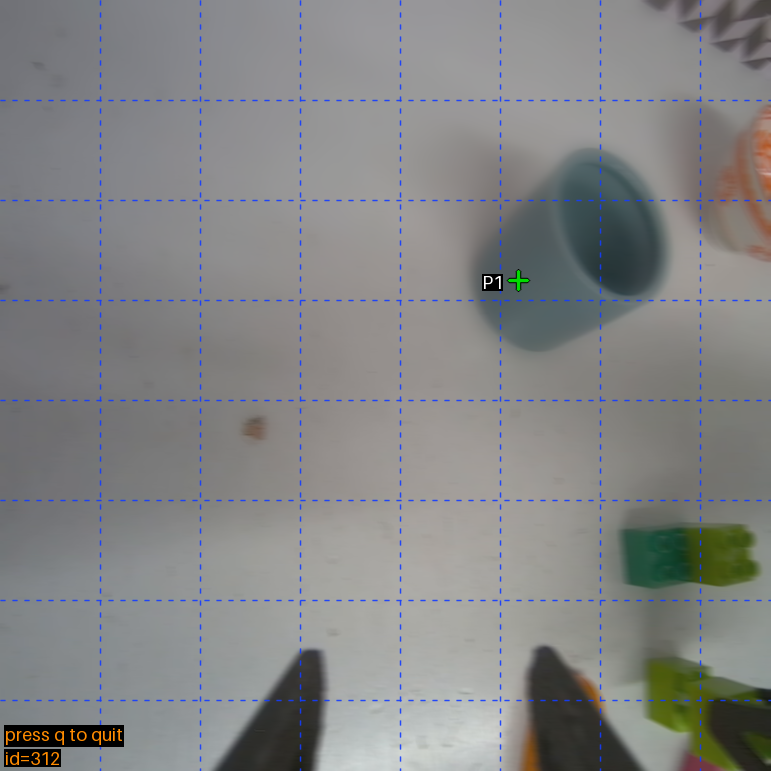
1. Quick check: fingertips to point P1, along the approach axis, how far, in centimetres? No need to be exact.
Something like 17 centimeters.
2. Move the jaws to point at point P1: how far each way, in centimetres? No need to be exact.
6 centimeters to the right and 5 centimeters up should do it.
